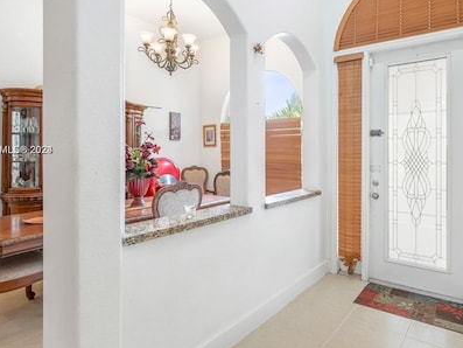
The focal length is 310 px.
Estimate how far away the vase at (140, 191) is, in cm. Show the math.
Edges: (139, 177), (139, 206)
Physical size ≈ 28.0 cm
Size in the image = 206 - 177 = 29 px
Depth = focal length * physical size / size in the image = 310 * 28.0 / 29 = 299.3 cm
